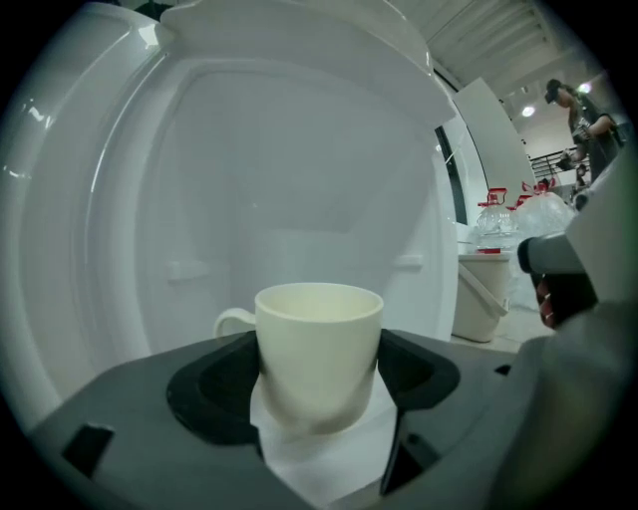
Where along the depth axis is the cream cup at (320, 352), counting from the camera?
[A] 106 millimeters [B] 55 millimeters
B
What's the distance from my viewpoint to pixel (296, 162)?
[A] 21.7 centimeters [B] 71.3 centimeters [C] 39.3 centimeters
A
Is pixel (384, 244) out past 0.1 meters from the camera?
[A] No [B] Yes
B
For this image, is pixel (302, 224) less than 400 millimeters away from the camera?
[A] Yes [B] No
A
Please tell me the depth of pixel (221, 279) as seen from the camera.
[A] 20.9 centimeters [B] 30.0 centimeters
A
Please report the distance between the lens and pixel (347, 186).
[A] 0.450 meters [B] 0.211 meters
B
